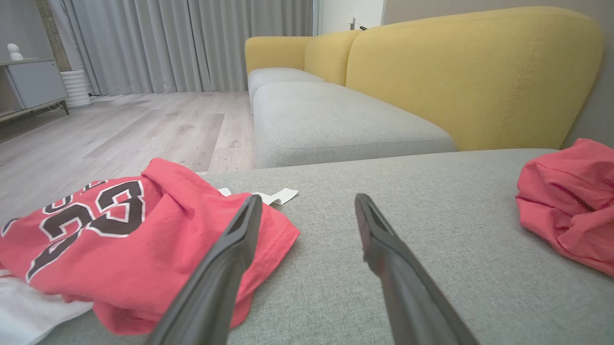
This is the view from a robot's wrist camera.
The 3D distance between pixel x=147, y=297 and pixel x=381, y=103 comes to 0.988 m.
In the real scene, pixel x=433, y=186 and pixel x=462, y=266 are separated by 0.138 m, point to point.
From the lens, pixel x=381, y=103 is about 0.950 m away.
